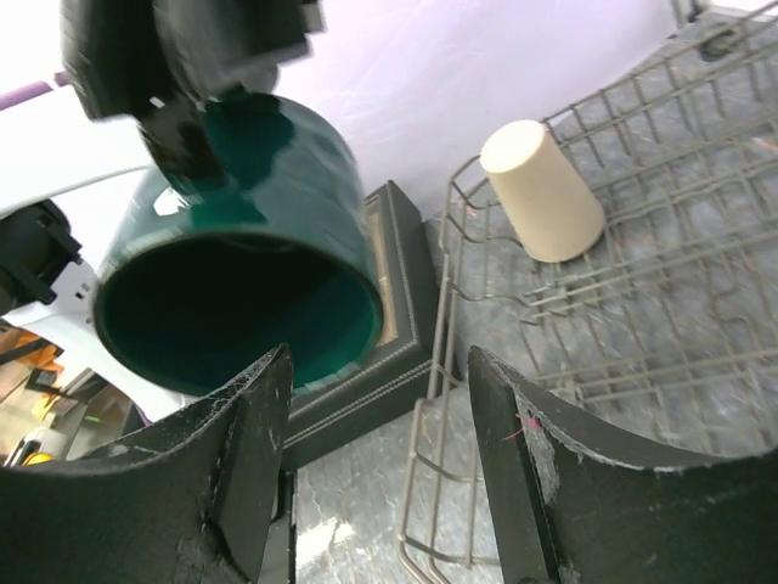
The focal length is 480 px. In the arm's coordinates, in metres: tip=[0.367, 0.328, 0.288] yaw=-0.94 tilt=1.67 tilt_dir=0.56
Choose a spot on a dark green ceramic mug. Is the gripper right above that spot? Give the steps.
Dark green ceramic mug: at (227, 267)
Going straight down, the gripper lands at: (380, 359)
Error right in the image ≈ -0.061 m
Error up in the image ≈ 0.062 m
Image right, in the arm's axes = (cos(yaw), sin(yaw)) = (cos(-0.94), sin(-0.94)) = (0.590, -0.808)
Image up, in the arm's axes = (-sin(yaw), cos(yaw)) = (0.808, 0.590)
Move = error right × image right + error up × image up = -0.061 × (0.590, -0.808) + 0.062 × (0.808, 0.590) = (0.014, 0.086) m
Target = tip + move = (0.367, 0.328) + (0.014, 0.086) = (0.381, 0.414) m
Distance to move = √(0.014² + 0.086²) = 0.087 m
Lined up (within 0.02 m)? 0.087 ≥ 0.02, so no
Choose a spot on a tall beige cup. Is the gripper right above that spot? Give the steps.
Tall beige cup: at (554, 213)
Going straight down, the gripper lands at: (380, 359)
Error right in the image ≈ 0.059 m
Error up in the image ≈ 0.276 m
Image right, in the arm's axes = (cos(yaw), sin(yaw)) = (cos(-0.94), sin(-0.94)) = (0.590, -0.808)
Image up, in the arm's axes = (-sin(yaw), cos(yaw)) = (0.808, 0.590)
Move = error right × image right + error up × image up = 0.059 × (0.590, -0.808) + 0.276 × (0.808, 0.590) = (0.258, 0.115) m
Target = tip + move = (0.367, 0.328) + (0.258, 0.115) = (0.625, 0.443) m
Distance to move = √(0.258² + 0.115²) = 0.282 m
Lined up (within 0.02 m)? 0.282 ≥ 0.02, so no
